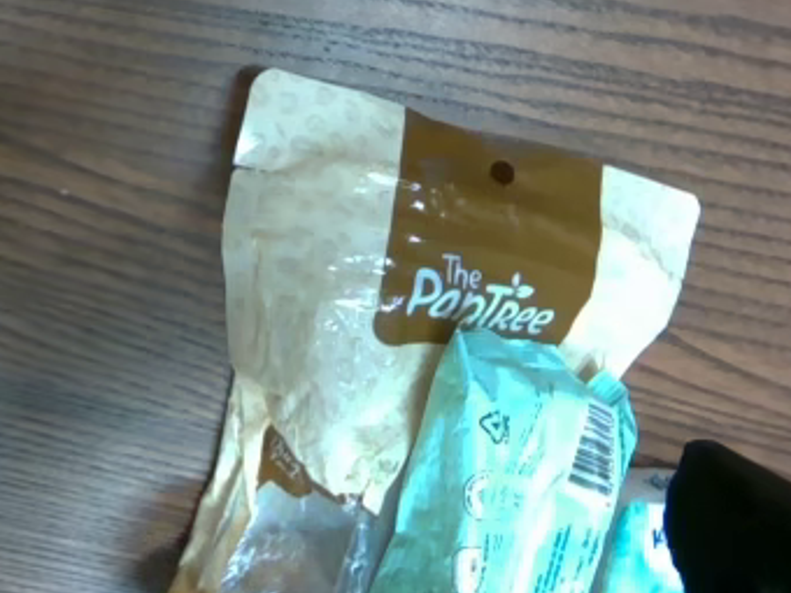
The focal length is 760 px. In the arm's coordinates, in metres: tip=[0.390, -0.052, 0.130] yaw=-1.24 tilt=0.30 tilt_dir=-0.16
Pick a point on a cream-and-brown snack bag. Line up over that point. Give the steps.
Cream-and-brown snack bag: pixel (417, 229)
Where the gripper would land: (235, 258)
Error right in the image ≈ 0.047 m
Error up in the image ≈ 0.008 m
Image right, in the arm's axes = (cos(yaw), sin(yaw)) = (cos(-1.24), sin(-1.24)) = (0.325, -0.946)
Image up, in the arm's axes = (-sin(yaw), cos(yaw)) = (0.946, 0.325)
Move = error right × image right + error up × image up = 0.047 × (0.325, -0.946) + 0.008 × (0.946, 0.325) = (0.023, -0.042) m
Target = tip + move = (0.390, -0.052) + (0.023, -0.042) = (0.413, -0.094) m
Distance to move = √(0.023² + (-0.042)²) = 0.048 m
Lined up before the move (within 0.02 m)? 0.048 ≥ 0.02, so no
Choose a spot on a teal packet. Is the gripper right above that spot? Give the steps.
Teal packet: pixel (524, 445)
Where the gripper would land: (235, 258)
Error right in the image ≈ 0.075 m
Error up in the image ≈ -0.049 m
Image right, in the arm's axes = (cos(yaw), sin(yaw)) = (cos(-1.24), sin(-1.24)) = (0.325, -0.946)
Image up, in the arm's axes = (-sin(yaw), cos(yaw)) = (0.946, 0.325)
Move = error right × image right + error up × image up = 0.075 × (0.325, -0.946) + (-0.049) × (0.946, 0.325) = (-0.022, -0.087) m
Target = tip + move = (0.390, -0.052) + (-0.022, -0.087) = (0.368, -0.139) m
Distance to move = √((-0.022)² + (-0.087)²) = 0.090 m
Lined up (within 0.02 m)? 0.090 ≥ 0.02, so no
